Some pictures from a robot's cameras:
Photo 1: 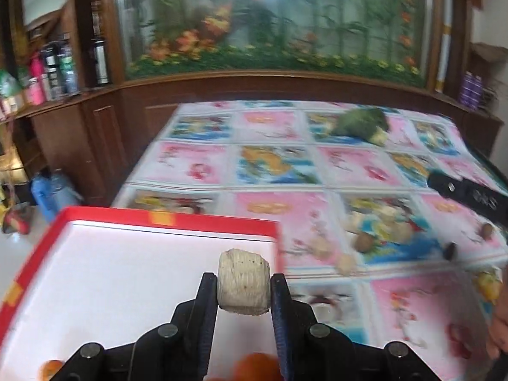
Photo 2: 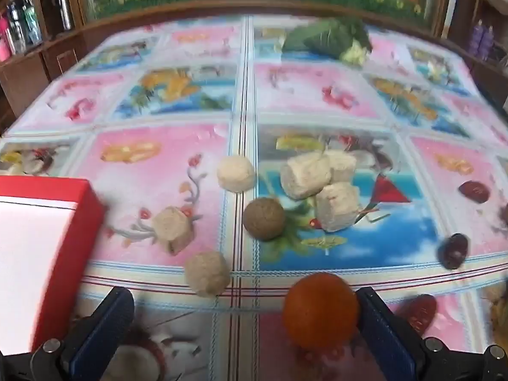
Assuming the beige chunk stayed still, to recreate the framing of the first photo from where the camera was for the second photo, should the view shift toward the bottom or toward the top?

Toward the top.

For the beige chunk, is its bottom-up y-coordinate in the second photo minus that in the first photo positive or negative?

Positive.

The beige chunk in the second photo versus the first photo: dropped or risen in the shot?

Risen.

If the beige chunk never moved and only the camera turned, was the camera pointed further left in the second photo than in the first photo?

Yes.

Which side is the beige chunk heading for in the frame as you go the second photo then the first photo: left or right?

Left.

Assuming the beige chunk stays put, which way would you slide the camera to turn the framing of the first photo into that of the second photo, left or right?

Left.

